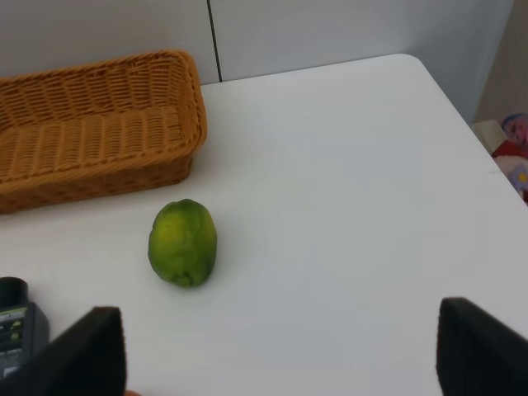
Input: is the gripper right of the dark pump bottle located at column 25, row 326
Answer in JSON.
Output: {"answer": true}
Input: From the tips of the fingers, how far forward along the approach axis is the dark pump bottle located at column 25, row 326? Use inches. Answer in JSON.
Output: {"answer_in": 9.2}
